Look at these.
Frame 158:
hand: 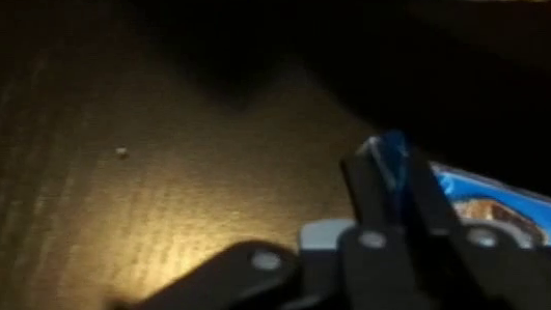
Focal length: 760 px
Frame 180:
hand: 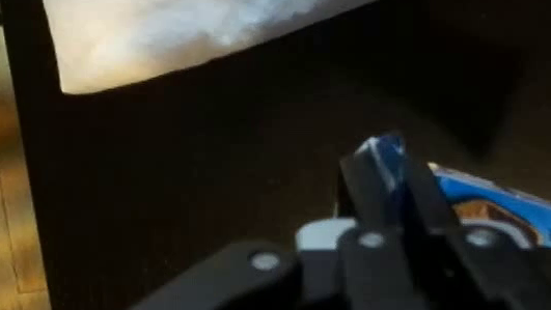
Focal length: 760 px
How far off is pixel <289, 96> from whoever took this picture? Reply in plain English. It's 38.9 centimeters away.
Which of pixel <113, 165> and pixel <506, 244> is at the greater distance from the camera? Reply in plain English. That's pixel <113, 165>.
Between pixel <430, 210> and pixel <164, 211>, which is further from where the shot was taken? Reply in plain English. Pixel <164, 211>, I'd say.
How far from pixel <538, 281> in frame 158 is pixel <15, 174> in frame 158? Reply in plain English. Somewhere around 20.6 centimeters.
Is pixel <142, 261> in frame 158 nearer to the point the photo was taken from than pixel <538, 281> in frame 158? Nope.
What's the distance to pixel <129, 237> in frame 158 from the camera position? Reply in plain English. Maybe 28.1 centimeters.
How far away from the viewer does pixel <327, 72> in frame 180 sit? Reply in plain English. About 38.6 centimeters.
